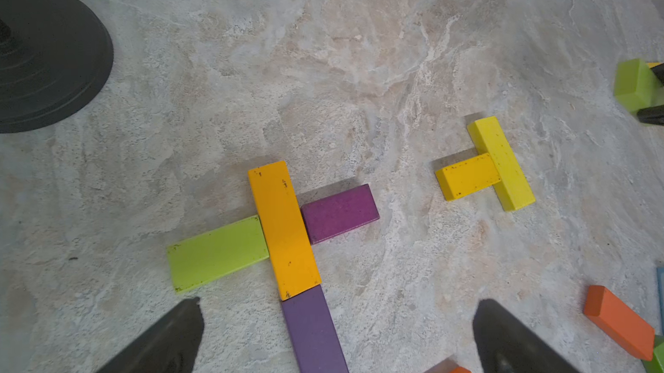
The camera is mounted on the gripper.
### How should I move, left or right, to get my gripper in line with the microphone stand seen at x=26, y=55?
left

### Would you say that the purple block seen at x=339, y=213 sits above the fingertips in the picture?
yes

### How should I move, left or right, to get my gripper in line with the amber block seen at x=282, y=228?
left

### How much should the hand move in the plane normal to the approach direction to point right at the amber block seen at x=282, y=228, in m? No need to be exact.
0.04 left, 0.05 down

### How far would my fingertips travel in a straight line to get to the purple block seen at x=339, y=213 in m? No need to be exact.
0.12

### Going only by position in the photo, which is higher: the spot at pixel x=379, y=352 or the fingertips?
the fingertips

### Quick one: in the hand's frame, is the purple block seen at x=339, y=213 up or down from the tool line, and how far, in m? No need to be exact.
0.05 down

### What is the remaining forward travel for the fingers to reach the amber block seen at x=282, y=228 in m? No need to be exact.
0.10

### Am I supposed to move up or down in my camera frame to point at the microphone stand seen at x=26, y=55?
up

